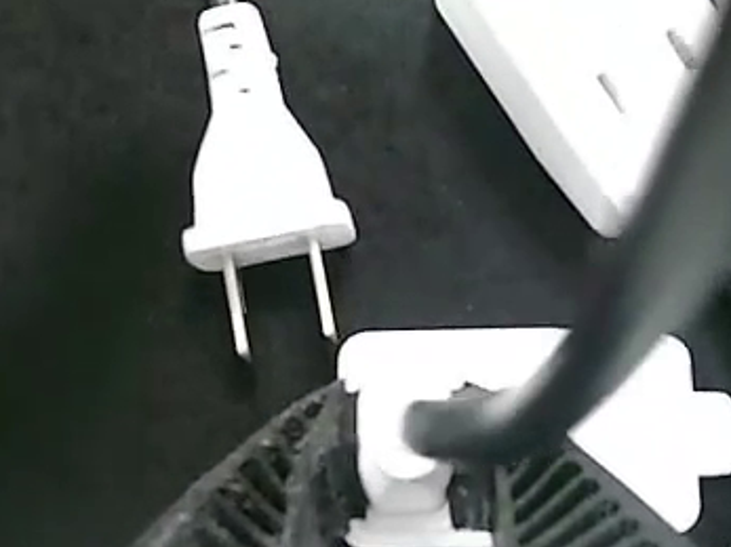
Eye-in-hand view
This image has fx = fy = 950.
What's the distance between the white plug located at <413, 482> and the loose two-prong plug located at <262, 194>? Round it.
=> 4 cm
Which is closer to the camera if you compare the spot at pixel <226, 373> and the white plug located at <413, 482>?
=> It's the white plug located at <413, 482>.
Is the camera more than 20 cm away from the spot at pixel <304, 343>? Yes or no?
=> No
